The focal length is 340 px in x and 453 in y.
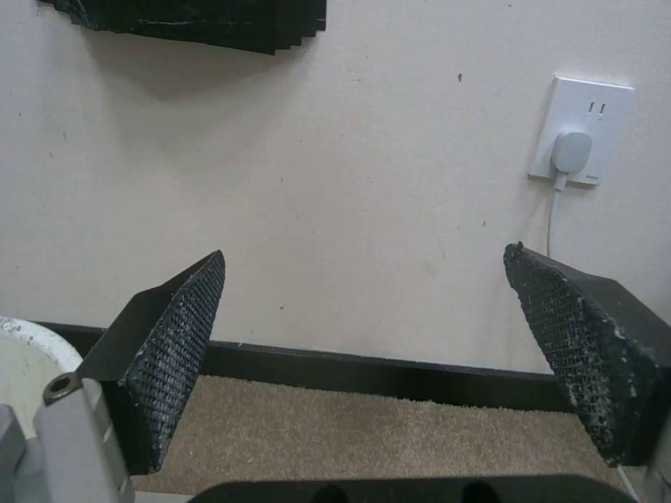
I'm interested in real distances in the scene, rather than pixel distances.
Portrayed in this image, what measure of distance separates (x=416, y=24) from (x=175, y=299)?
0.351 meters

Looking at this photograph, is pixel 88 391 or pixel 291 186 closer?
pixel 88 391

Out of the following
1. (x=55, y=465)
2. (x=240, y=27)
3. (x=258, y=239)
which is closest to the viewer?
(x=55, y=465)

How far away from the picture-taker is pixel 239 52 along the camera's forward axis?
0.379m

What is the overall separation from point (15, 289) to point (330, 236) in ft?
1.631

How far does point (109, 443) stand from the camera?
70 mm

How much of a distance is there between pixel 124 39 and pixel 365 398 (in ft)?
1.580

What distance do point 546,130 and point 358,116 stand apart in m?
0.219

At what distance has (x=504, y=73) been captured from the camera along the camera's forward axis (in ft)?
1.215

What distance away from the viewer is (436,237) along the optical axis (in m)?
0.451

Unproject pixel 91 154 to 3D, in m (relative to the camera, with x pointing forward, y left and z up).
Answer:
(0.433, 0.320, 0.095)

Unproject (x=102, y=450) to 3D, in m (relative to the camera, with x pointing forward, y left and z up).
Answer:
(0.063, 0.045, -0.028)

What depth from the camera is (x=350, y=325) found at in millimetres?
513

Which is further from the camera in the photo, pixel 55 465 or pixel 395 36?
pixel 395 36

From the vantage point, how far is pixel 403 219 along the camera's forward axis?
44.4cm

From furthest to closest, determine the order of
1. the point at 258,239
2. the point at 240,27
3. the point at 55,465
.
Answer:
the point at 258,239, the point at 240,27, the point at 55,465

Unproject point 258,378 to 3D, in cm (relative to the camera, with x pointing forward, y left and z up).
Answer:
(53.4, 12.6, -15.1)

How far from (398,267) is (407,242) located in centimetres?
3.1

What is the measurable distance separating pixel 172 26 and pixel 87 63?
0.474 ft

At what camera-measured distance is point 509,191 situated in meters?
0.421

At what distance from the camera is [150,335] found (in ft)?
0.271

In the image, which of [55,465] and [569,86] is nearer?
[55,465]

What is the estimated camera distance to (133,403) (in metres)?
0.075
